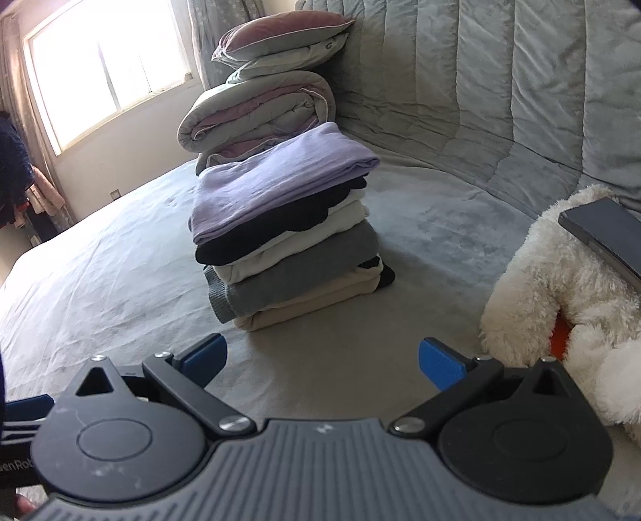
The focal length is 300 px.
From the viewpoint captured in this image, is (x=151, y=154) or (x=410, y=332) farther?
(x=151, y=154)

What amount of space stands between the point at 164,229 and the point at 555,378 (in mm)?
802

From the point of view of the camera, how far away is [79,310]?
0.50 metres

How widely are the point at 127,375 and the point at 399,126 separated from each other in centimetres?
74.6

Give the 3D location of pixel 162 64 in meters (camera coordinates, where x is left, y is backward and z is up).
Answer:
(1.314, -1.755, 1.644)

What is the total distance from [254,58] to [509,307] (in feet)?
3.08

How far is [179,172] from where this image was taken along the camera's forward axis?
115.1 cm

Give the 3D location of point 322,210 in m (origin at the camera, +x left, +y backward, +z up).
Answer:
(0.001, -0.269, 0.050)

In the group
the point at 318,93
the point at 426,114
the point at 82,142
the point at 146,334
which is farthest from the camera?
the point at 82,142

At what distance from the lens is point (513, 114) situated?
368 mm

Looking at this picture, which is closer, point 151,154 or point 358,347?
point 358,347

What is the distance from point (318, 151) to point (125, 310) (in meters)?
0.44

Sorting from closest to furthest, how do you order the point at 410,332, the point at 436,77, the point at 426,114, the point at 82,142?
1. the point at 410,332
2. the point at 436,77
3. the point at 426,114
4. the point at 82,142

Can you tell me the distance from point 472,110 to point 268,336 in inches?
20.55

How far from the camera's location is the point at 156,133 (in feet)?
6.41

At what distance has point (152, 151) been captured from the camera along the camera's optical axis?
6.599ft

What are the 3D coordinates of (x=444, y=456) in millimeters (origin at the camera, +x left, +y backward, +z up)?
(-23, -45, -36)

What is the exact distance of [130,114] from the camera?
178.0cm

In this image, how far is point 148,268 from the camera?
0.55 metres

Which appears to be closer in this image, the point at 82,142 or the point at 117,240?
the point at 117,240

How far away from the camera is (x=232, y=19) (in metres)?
1.60

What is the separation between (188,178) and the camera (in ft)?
3.34

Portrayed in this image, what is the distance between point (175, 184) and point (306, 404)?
104.0 centimetres
